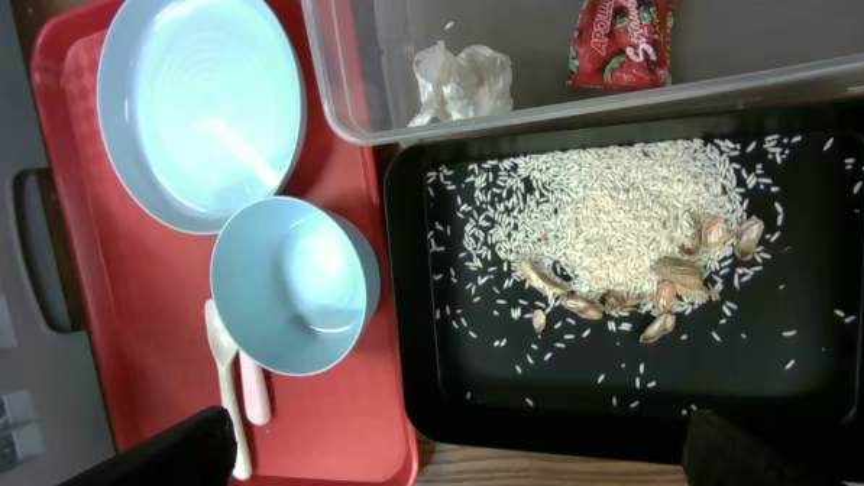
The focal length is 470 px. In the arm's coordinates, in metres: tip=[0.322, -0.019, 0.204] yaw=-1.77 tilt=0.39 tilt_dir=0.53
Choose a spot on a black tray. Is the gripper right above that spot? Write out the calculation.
Black tray: at (821, 407)
Spot straight below the gripper: (547, 270)
Offset right in the image: about 0.157 m
Offset up in the image: about -0.070 m
Image right, in the arm's axes = (cos(yaw), sin(yaw)) = (cos(-1.77), sin(-1.77)) = (-0.198, -0.980)
Image up, in the arm's axes = (-sin(yaw), cos(yaw)) = (0.980, -0.198)
Move = offset right * image right + offset up * image up = 0.157 * (-0.198, -0.980) + (-0.070) * (0.980, -0.198) = (-0.100, -0.140) m
New position = tip + move = (0.322, -0.019) + (-0.100, -0.140) = (0.222, -0.159) m
Length of the move = sqrt((-0.100)^2 + (-0.140)^2) = 0.172 m
Lined up (within 0.02 m)? 0.172 >= 0.02, so no
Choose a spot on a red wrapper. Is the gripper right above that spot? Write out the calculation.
Red wrapper: at (623, 42)
Spot straight below the gripper: (547, 270)
Offset right in the image: about 0.038 m
Offset up in the image: about 0.131 m
Image right, in the arm's axes = (cos(yaw), sin(yaw)) = (cos(-1.77), sin(-1.77)) = (-0.198, -0.980)
Image up, in the arm's axes = (-sin(yaw), cos(yaw)) = (0.980, -0.198)
Move = offset right * image right + offset up * image up = 0.038 * (-0.198, -0.980) + 0.131 * (0.980, -0.198) = (0.121, -0.063) m
New position = tip + move = (0.322, -0.019) + (0.121, -0.063) = (0.443, -0.082) m
Length of the move = sqrt(0.121^2 + (-0.063)^2) = 0.136 m
Lined up (within 0.02 m)? 0.136 >= 0.02, so no
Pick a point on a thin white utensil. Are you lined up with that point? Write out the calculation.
Thin white utensil: at (226, 385)
Spot straight below the gripper: (547, 270)
Offset right in the image: about -0.258 m
Offset up in the image: about -0.111 m
Image right, in the arm's axes = (cos(yaw), sin(yaw)) = (cos(-1.77), sin(-1.77)) = (-0.198, -0.980)
Image up, in the arm's axes = (-sin(yaw), cos(yaw)) = (0.980, -0.198)
Move = offset right * image right + offset up * image up = -0.258 * (-0.198, -0.980) + (-0.111) * (0.980, -0.198) = (-0.058, 0.275) m
New position = tip + move = (0.322, -0.019) + (-0.058, 0.275) = (0.264, 0.256) m
Length of the move = sqrt((-0.058)^2 + 0.275^2) = 0.281 m
Lined up (within 0.02 m)? 0.281 >= 0.02, so no
